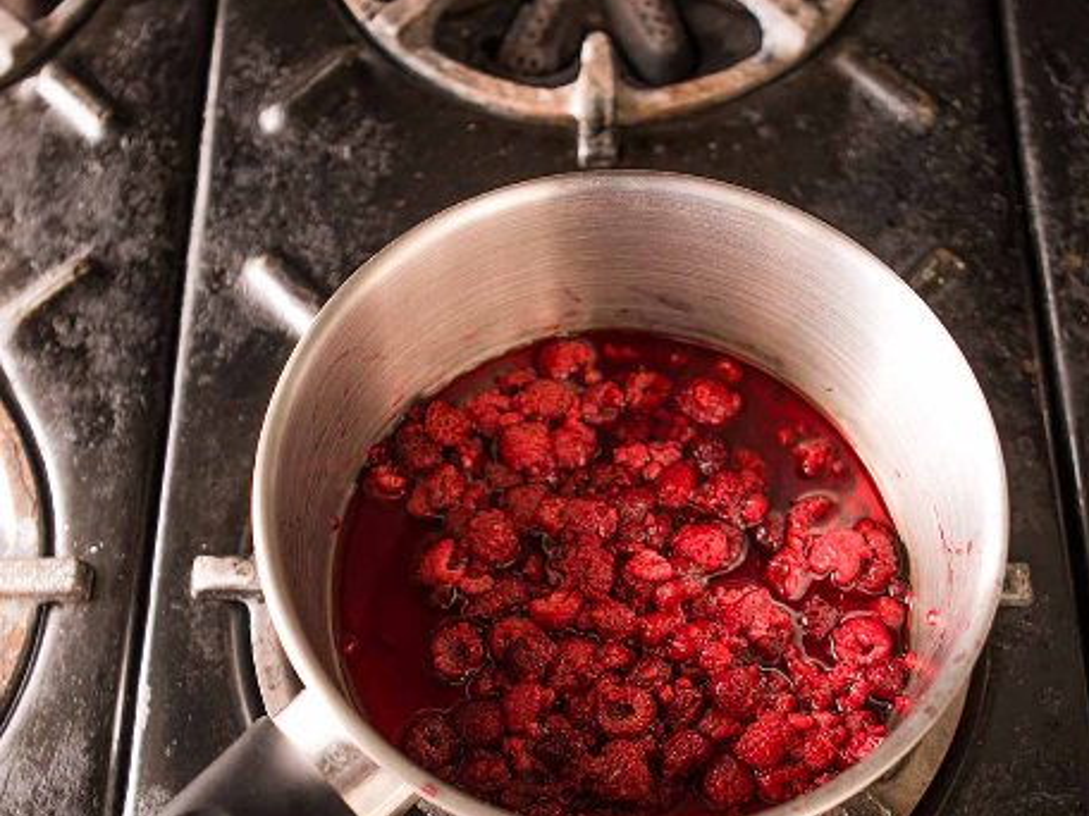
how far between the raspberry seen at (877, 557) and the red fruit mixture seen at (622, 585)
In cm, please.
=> roughly 6.6 cm
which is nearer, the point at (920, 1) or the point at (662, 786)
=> the point at (662, 786)
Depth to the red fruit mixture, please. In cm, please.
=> roughly 53.8 cm
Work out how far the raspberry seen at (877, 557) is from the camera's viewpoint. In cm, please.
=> roughly 54.0 cm
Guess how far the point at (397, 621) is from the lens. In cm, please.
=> roughly 53.6 cm
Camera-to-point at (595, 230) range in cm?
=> roughly 52.7 cm
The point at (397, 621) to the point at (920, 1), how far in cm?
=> roughly 24.1 cm
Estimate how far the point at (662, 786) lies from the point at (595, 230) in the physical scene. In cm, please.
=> roughly 13.9 cm
